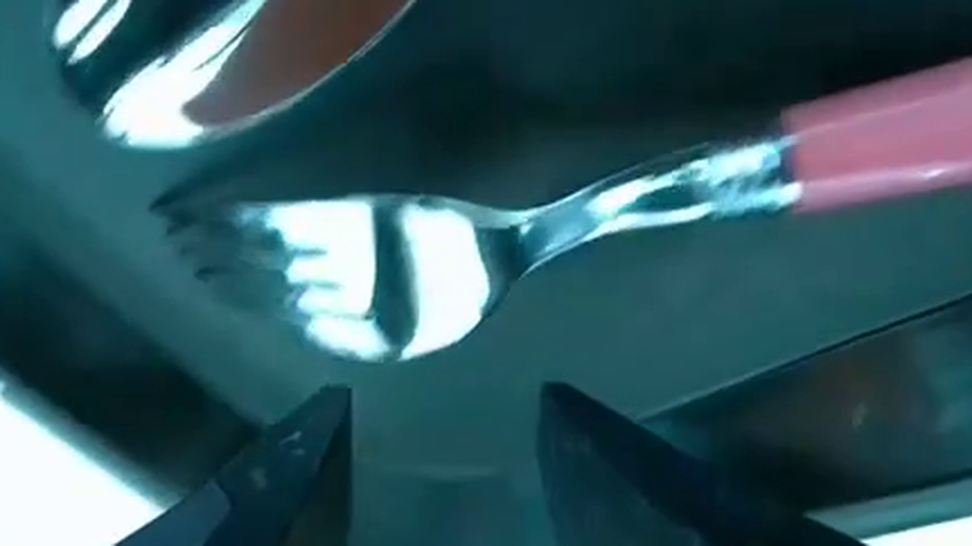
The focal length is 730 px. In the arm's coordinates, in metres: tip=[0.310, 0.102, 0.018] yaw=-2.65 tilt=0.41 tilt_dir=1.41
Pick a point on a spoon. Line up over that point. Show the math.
Spoon: at (253, 7)
Spot straight below the gripper: (485, 313)
Gap right in the image ≈ -0.038 m
Gap up in the image ≈ 0.051 m
Image right, in the arm's axes = (cos(yaw), sin(yaw)) = (cos(-2.65), sin(-2.65)) = (-0.882, -0.472)
Image up, in the arm's axes = (-sin(yaw), cos(yaw)) = (0.472, -0.882)
Move = gap right × image right + gap up × image up = -0.038 × (-0.882, -0.472) + 0.051 × (0.472, -0.882) = (0.058, -0.027) m
Target = tip + move = (0.310, 0.102) + (0.058, -0.027) = (0.368, 0.075) m
Distance to move = √(0.058² + (-0.027)²) = 0.064 m
Lined up to begin with (within 0.02 m)? 0.064 ≥ 0.02, so no
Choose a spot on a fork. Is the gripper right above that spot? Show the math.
Fork: at (567, 222)
Spot straight below the gripper: (485, 313)
Gap right in the image ≈ 0.011 m
Gap up in the image ≈ 0.021 m
Image right, in the arm's axes = (cos(yaw), sin(yaw)) = (cos(-2.65), sin(-2.65)) = (-0.882, -0.472)
Image up, in the arm's axes = (-sin(yaw), cos(yaw)) = (0.472, -0.882)
Move = gap right × image right + gap up × image up = 0.011 × (-0.882, -0.472) + 0.021 × (0.472, -0.882) = (0.000, -0.024) m
Target = tip + move = (0.310, 0.102) + (0.000, -0.024) = (0.310, 0.078) m
Distance to move = √(0.000² + (-0.024)²) = 0.024 m
Lined up (within 0.02 m)? 0.024 ≥ 0.02, so no
